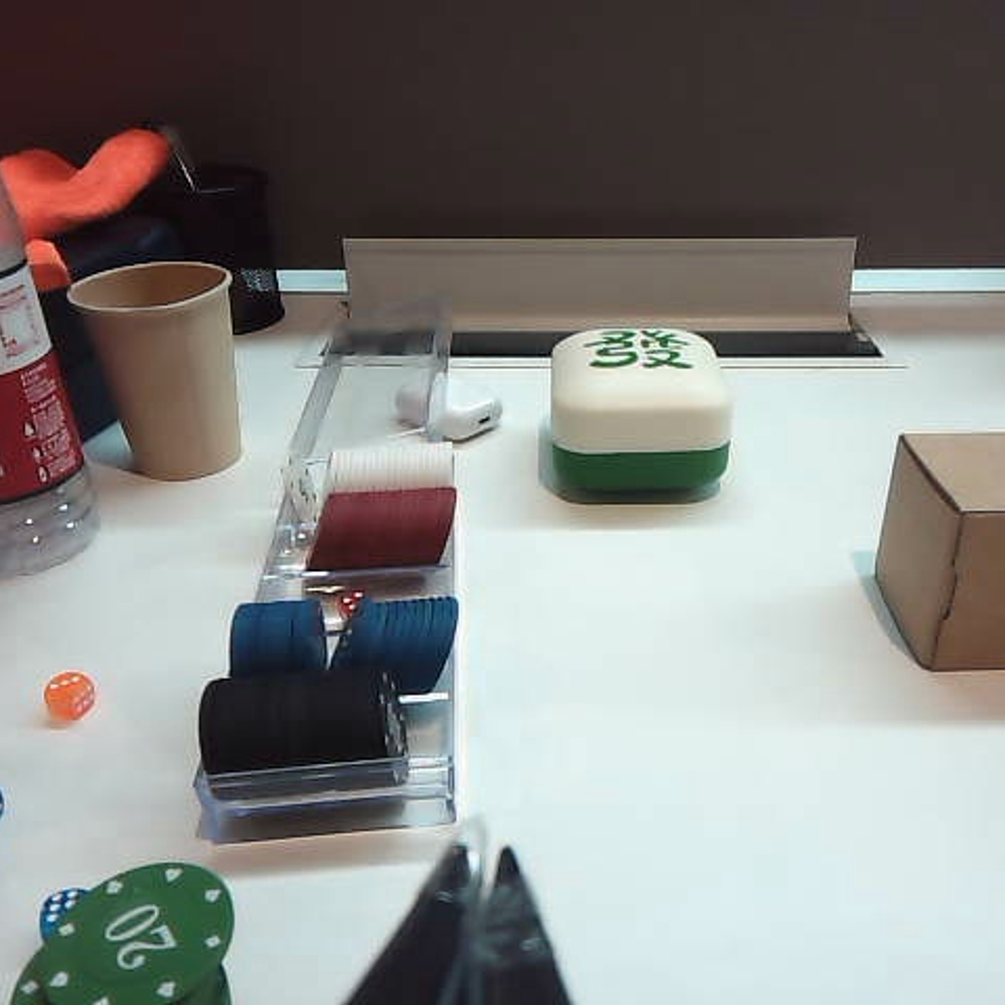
As a diptych made by cutting this image in two, which panel omits the paper cup, left or right?
A. left
B. right
B
Would you need to add to the paper cup's x-coordinate to reach the centre's x?
A. yes
B. no
A
